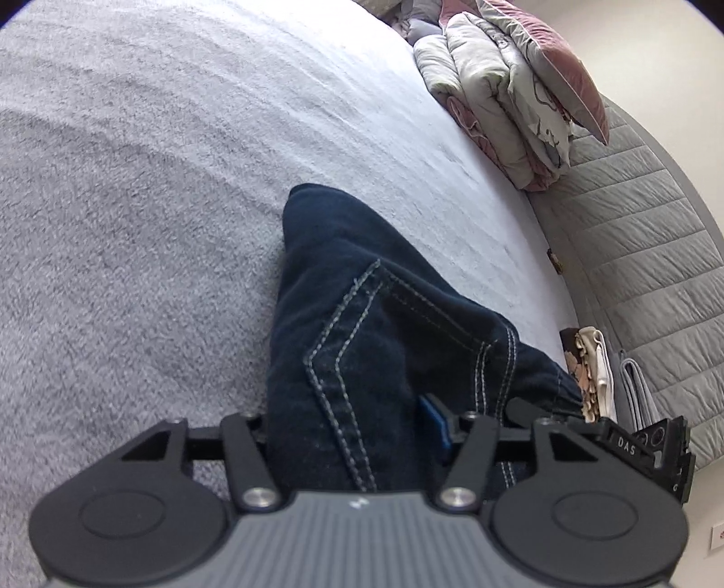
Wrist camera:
From this vantage point, how far off is the grey bed at pixel [136, 226] in cm?
Answer:
Close to 13cm.
Give the pixel coordinates of the dark jeans.
Answer:
[362, 362]
